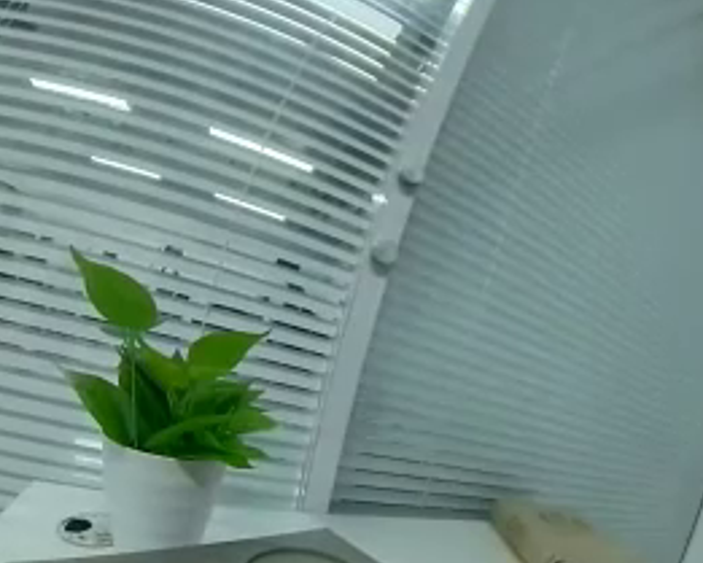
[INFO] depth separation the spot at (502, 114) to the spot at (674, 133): 13.0 cm.
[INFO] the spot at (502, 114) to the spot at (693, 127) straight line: 56.8 cm.
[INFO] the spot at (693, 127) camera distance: 76.1 cm.
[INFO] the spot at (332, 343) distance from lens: 50.1 cm.
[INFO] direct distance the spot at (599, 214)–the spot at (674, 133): 34.3 cm.
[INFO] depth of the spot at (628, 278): 66.1 cm.
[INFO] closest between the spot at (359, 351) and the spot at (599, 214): The spot at (359, 351).
